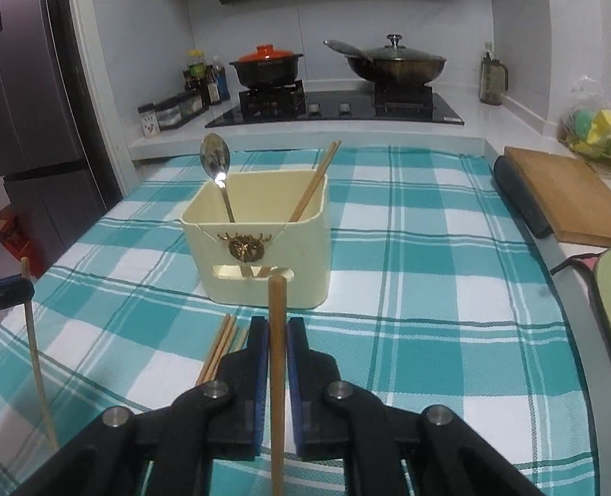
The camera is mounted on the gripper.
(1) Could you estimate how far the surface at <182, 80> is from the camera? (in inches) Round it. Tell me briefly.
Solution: From where the picture was taken, the surface at <182, 80> is about 44 in away.
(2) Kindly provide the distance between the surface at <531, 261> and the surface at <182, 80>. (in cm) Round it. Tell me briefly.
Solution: The distance from the surface at <531, 261> to the surface at <182, 80> is 130 cm.
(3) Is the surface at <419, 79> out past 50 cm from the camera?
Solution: Yes
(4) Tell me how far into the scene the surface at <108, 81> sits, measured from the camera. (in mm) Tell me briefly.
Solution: The surface at <108, 81> has a depth from the camera of 742 mm.
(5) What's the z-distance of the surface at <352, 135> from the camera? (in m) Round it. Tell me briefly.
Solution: Looking through the camera, the surface at <352, 135> is about 0.75 m away.
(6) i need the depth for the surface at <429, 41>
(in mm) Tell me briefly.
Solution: The surface at <429, 41> appears at a camera distance of 999 mm.
